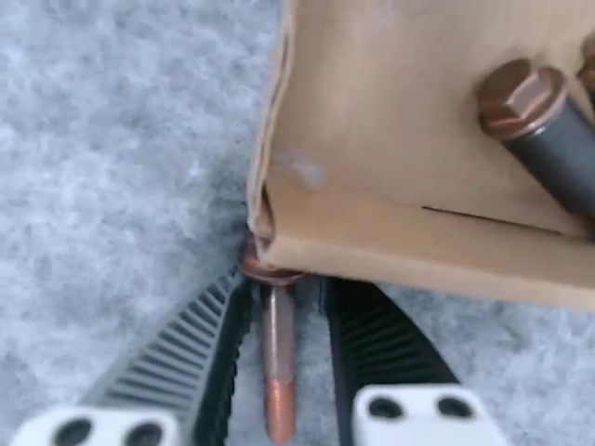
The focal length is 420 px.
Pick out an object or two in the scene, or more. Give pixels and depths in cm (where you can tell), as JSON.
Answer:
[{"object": "bare copper bolt", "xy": [278, 359], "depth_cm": 12.2}, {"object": "cardboard box", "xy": [417, 245]}]

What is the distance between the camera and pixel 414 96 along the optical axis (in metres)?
0.11

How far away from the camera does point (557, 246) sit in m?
0.12

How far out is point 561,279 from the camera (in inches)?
3.58

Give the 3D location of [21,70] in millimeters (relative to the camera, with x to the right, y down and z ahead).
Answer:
(-67, -38, 102)

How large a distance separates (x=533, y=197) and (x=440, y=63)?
0.05m

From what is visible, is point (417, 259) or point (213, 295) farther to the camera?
point (213, 295)

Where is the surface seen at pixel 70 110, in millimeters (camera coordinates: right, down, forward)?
(-57, -29, 106)

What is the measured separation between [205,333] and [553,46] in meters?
0.11

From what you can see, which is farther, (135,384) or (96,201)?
(96,201)

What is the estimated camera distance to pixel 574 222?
0.421 ft

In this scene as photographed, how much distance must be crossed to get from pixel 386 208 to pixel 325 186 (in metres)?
0.02

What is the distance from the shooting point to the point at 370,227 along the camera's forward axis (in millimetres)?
92

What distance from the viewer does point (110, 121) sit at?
10.8 cm

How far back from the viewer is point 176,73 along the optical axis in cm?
10.6

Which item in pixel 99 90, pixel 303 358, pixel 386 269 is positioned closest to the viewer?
pixel 386 269

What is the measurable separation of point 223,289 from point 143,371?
3.1 cm

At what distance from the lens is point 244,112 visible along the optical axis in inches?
4.33
